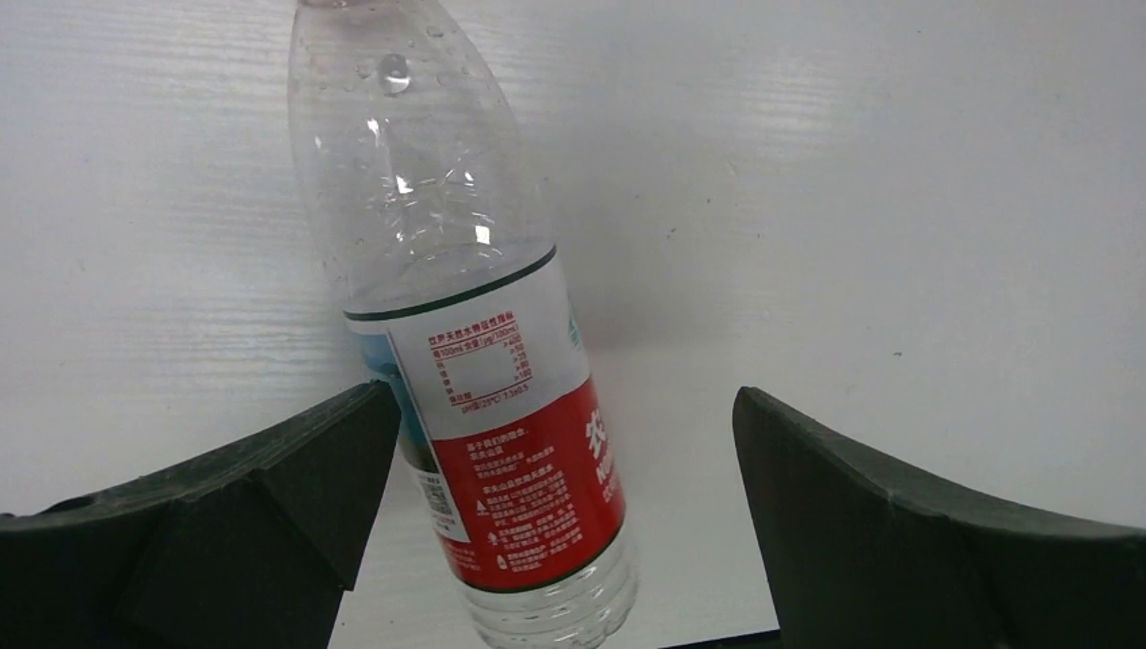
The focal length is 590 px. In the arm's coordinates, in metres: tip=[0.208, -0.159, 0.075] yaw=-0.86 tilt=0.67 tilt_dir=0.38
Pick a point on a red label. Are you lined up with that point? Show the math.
Red label: pixel (531, 476)
Where the gripper would land if lowered straight down: (558, 389)
Error right in the picture ≈ -0.008 m
Error up in the picture ≈ -0.023 m
Picture right, in the arm's axes = (cos(yaw), sin(yaw)) = (cos(-0.86), sin(-0.86)) = (0.652, -0.758)
Picture up, in the arm's axes = (-sin(yaw), cos(yaw)) = (0.758, 0.652)
Move = error right × picture right + error up × picture up = -0.008 × (0.652, -0.758) + (-0.023) × (0.758, 0.652) = (-0.023, -0.009) m
Target = tip + move = (0.208, -0.159) + (-0.023, -0.009) = (0.185, -0.168) m
Length of the move = √((-0.023)² + (-0.009)²) = 0.025 m
Lined up (within 0.02 m)? 0.025 ≥ 0.02, so no
